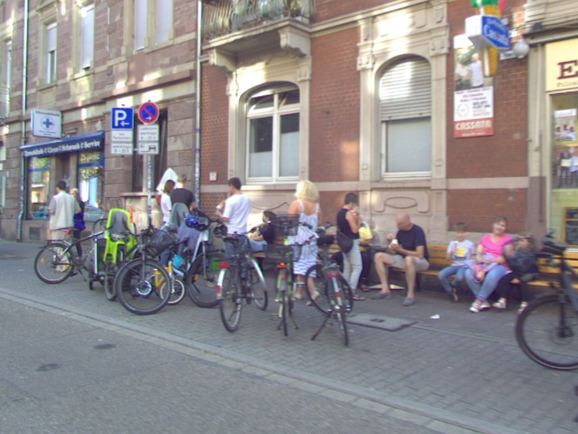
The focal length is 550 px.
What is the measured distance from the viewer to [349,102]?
938cm

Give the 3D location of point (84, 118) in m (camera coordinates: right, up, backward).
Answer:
(-5.92, 2.79, -16.21)

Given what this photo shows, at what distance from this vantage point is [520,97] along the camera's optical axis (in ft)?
24.1

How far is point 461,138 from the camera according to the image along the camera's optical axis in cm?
794

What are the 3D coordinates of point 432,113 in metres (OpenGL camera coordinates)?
(2.25, 1.57, -8.36)

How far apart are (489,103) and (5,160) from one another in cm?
1806

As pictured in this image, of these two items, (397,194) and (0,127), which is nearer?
(397,194)

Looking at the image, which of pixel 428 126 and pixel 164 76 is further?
pixel 164 76

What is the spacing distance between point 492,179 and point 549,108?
3.96ft

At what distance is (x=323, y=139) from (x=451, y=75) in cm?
267

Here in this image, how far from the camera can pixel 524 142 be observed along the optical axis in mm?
7294

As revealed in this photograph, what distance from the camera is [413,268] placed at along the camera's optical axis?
7297 millimetres

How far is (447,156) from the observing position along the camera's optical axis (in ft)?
26.6

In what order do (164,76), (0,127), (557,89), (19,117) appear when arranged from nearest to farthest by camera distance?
(557,89)
(164,76)
(19,117)
(0,127)

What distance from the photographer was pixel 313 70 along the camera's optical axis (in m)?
10.0

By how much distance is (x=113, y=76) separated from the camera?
14.9m

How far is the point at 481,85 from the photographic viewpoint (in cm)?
772

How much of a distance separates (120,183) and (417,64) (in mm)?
8810

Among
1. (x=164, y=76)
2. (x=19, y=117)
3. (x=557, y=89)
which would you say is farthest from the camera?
(x=19, y=117)

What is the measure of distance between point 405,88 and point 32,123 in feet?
40.6

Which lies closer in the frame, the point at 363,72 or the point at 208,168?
the point at 363,72

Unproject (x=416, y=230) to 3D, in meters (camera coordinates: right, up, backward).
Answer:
(1.79, -0.18, -7.59)

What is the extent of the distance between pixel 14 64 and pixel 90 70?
18.4ft
